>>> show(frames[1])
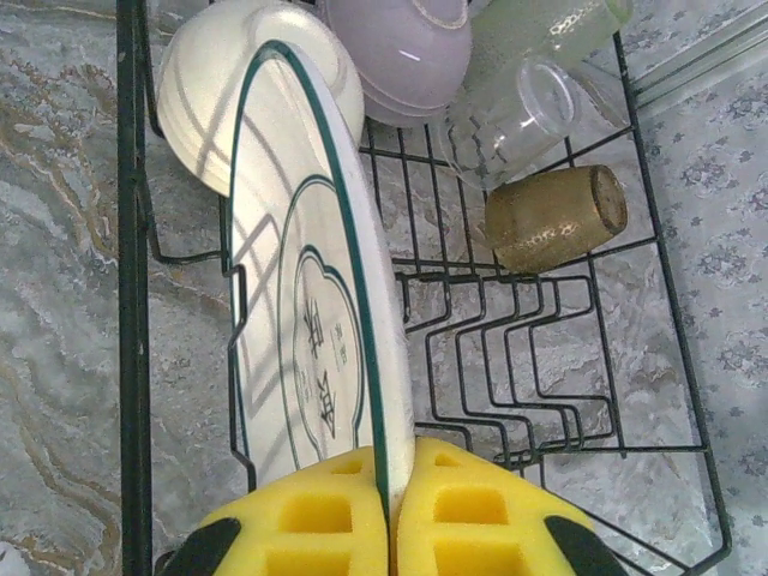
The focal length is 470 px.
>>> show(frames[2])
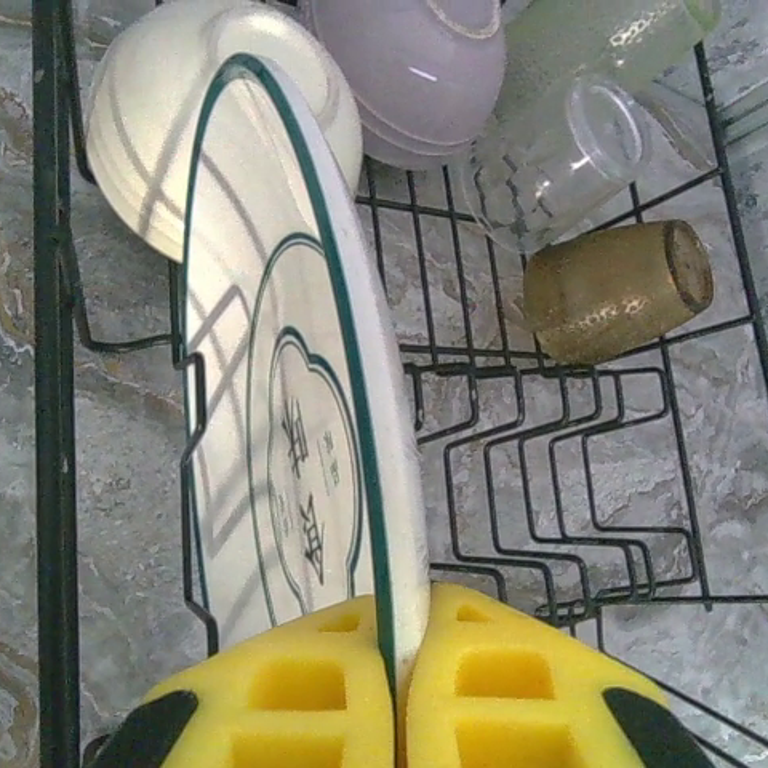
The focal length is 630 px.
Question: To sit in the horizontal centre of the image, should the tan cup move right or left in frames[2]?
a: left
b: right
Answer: a

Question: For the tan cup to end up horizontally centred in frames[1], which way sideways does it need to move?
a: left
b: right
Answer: a

